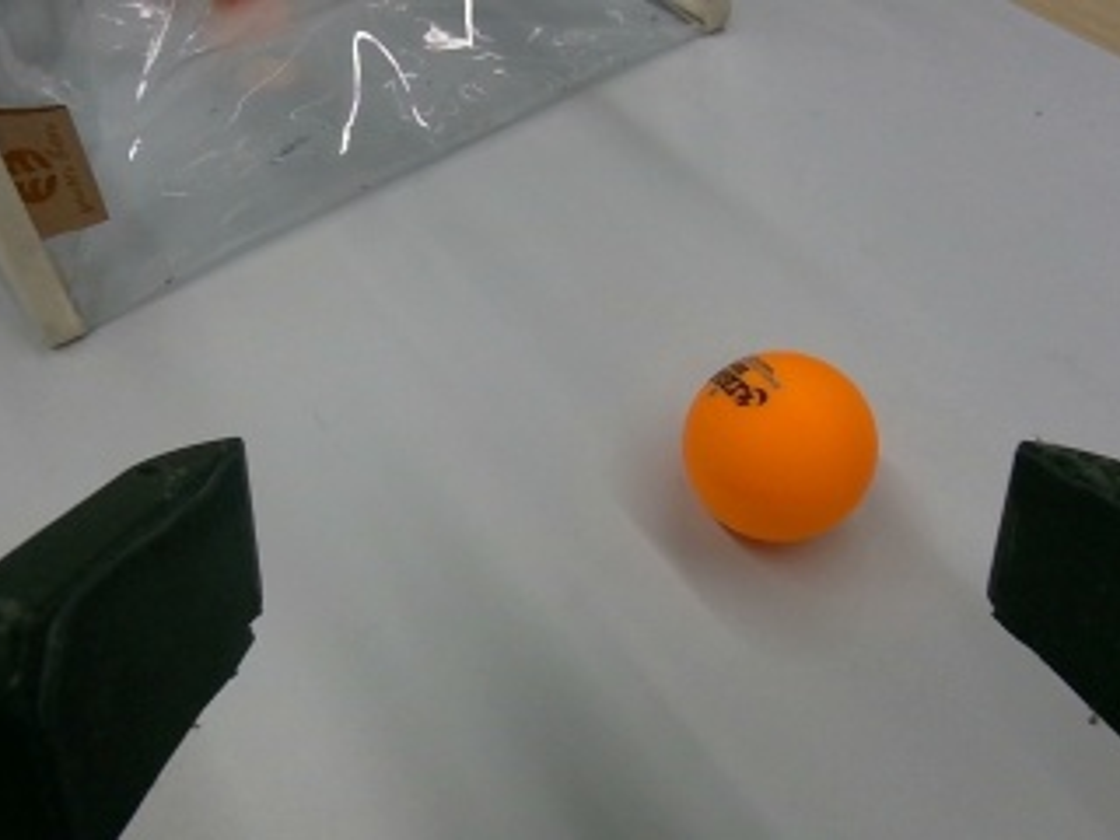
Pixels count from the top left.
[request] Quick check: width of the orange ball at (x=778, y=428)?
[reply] 1.5 inches
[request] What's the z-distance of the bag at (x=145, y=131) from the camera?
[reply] 10.0 inches
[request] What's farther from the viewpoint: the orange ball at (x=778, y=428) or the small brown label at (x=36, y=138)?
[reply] the small brown label
